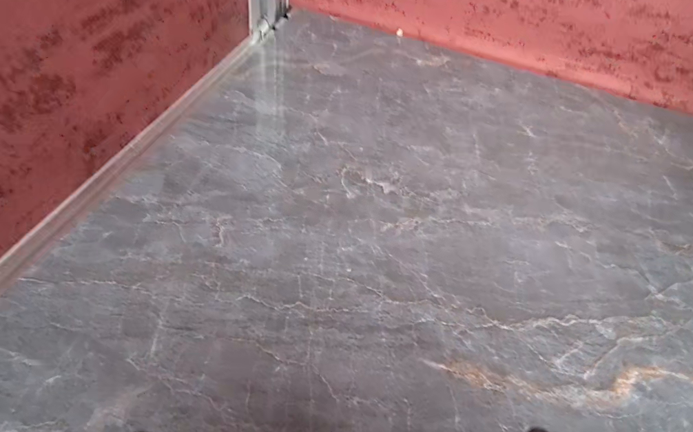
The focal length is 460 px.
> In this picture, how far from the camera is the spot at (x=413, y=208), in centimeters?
About 30 cm.
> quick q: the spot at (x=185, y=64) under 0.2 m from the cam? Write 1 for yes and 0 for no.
0
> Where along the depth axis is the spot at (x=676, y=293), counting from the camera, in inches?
11 in or so.
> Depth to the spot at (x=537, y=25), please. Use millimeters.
About 439 mm.
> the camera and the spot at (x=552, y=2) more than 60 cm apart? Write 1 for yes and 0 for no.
0
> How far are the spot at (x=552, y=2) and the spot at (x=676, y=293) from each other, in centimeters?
My estimate is 27 cm.
